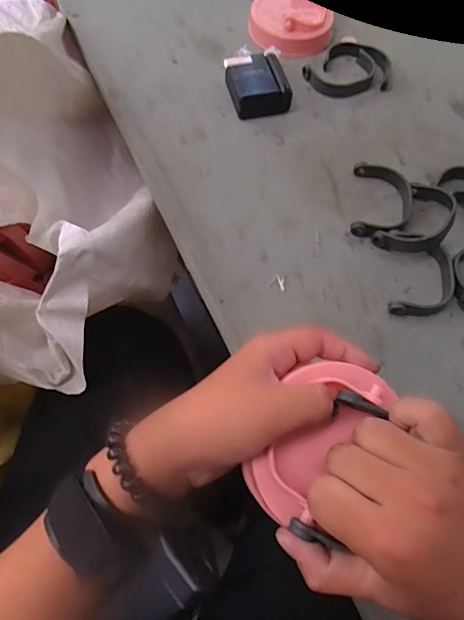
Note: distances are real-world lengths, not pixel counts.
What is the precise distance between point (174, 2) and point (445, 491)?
1.894 feet

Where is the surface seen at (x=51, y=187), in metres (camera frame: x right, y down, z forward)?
(-0.177, -0.121, 0.411)

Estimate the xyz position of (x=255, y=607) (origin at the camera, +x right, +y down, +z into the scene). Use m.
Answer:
(0.018, 0.223, 0.313)

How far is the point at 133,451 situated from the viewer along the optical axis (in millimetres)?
212

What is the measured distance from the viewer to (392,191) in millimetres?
390

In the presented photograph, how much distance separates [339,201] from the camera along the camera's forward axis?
1.260 ft

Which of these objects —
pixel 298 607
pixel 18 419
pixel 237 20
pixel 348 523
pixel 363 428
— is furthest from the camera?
pixel 237 20

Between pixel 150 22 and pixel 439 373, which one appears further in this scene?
pixel 150 22

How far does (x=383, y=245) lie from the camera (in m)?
0.356

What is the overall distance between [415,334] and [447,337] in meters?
0.025

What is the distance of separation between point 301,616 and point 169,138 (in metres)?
0.423

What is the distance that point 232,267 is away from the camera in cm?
34.8

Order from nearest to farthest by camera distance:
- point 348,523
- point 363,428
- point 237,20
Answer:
point 348,523 < point 363,428 < point 237,20

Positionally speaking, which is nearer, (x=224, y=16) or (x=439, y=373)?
(x=439, y=373)

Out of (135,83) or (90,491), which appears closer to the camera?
(90,491)

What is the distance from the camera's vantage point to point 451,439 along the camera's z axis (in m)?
0.197

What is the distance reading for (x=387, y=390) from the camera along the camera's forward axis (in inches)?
9.14

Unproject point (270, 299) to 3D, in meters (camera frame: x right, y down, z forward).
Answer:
(0.031, -0.009, 0.338)

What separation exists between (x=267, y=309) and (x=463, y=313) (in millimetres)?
158

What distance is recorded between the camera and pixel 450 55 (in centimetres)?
46.3

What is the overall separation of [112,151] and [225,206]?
0.728 feet

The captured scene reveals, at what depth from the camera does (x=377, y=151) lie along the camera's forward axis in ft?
1.348
